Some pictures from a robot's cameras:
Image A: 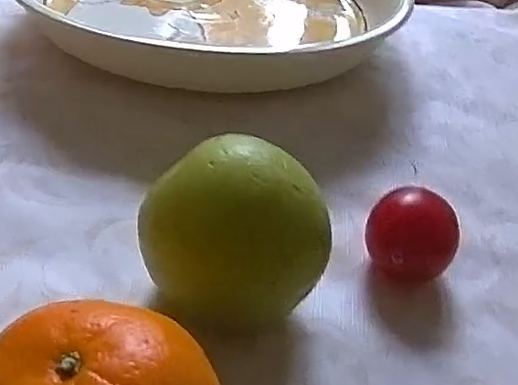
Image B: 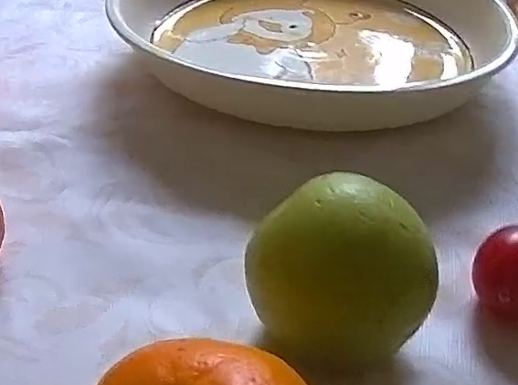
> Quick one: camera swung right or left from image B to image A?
Right
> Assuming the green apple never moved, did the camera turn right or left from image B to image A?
Right
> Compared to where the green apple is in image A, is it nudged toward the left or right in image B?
Right
